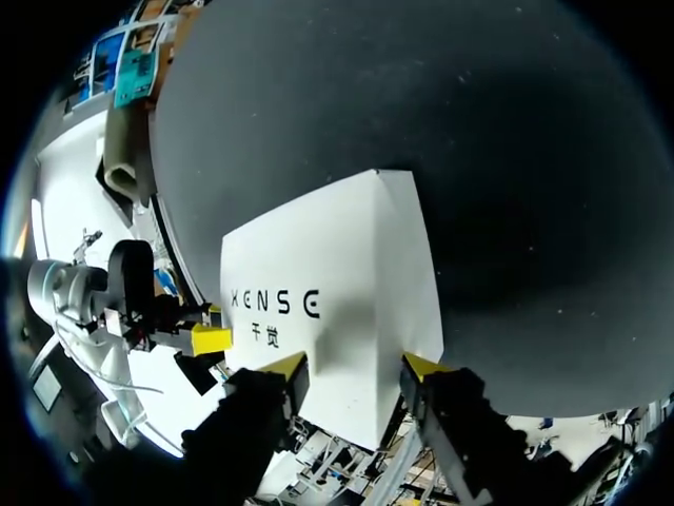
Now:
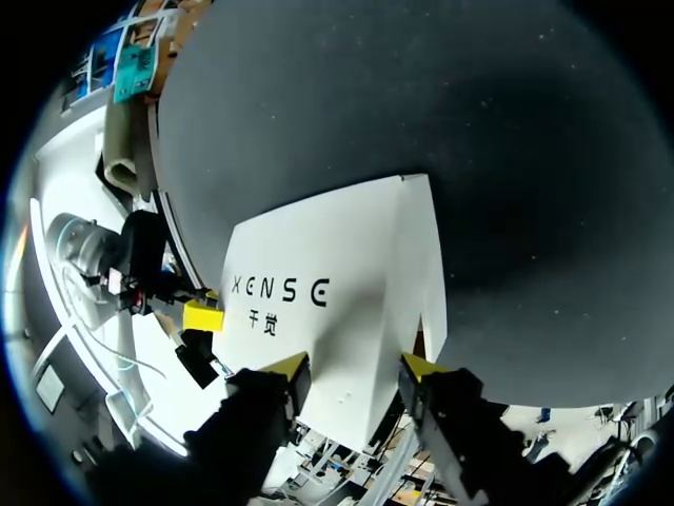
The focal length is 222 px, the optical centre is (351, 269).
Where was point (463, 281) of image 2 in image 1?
[456, 287]
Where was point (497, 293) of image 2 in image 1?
[493, 299]
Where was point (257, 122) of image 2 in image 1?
[245, 127]
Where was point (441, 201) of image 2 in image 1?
[429, 200]
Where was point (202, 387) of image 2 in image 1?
[201, 393]
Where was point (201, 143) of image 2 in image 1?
[195, 149]
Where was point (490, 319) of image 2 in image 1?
[486, 328]
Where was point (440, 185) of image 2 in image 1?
[427, 183]
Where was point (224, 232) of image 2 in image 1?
[217, 239]
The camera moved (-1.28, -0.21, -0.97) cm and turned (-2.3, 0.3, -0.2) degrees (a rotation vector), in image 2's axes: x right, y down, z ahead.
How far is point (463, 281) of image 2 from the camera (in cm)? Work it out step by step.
In image 1: (456, 287)
Lens distortion: too large to triangulate
Estimated depth ≈ 15.0 cm
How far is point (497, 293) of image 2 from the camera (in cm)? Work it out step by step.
In image 1: (493, 299)
Lens distortion: too large to triangulate
Estimated depth ≈ 13.7 cm
